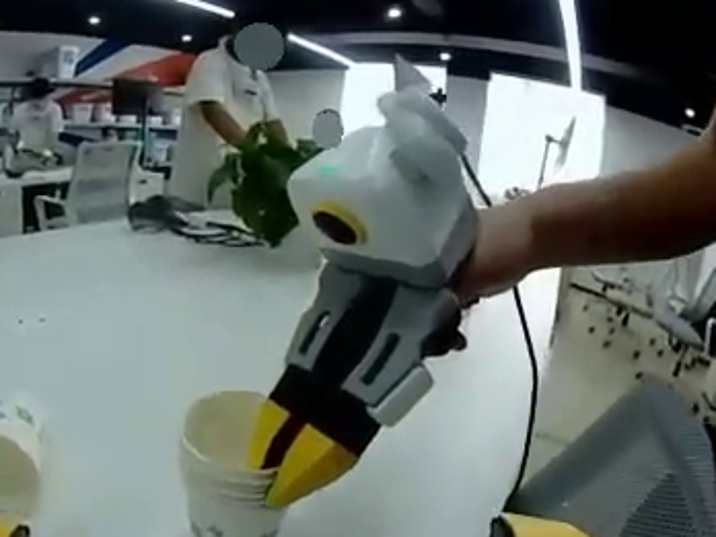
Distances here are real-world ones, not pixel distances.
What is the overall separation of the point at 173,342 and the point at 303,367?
0.360 m

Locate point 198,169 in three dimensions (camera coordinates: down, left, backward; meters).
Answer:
(-0.400, 0.605, -1.596)

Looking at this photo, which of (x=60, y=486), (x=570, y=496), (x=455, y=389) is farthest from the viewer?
(x=455, y=389)

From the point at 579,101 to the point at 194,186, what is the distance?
17.690 feet

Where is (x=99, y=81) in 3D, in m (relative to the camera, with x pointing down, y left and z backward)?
(-2.590, 3.164, -4.587)

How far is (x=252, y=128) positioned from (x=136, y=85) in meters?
3.555

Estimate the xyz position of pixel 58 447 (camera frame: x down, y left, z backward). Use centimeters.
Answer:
(14.9, 24.8, -28.0)

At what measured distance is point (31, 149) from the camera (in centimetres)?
301.6

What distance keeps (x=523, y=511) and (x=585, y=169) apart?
18.883ft

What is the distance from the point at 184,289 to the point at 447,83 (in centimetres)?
608.8

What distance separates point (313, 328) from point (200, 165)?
5.053 feet

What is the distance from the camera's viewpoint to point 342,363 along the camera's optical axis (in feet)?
0.696

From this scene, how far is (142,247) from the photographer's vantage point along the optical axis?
926mm

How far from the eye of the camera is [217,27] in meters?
5.323

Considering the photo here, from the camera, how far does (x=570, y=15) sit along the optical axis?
9.286 ft

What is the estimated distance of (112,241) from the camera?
942mm

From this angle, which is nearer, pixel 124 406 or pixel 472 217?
pixel 472 217

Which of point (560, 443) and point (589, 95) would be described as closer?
point (560, 443)

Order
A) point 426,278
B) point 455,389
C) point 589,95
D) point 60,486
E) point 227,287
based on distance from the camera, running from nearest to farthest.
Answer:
point 426,278 → point 60,486 → point 455,389 → point 227,287 → point 589,95

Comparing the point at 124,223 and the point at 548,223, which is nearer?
the point at 548,223

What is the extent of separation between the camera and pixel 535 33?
443.2cm

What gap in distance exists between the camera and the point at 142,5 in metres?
4.276

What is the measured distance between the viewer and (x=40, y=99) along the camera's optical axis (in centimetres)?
304.5
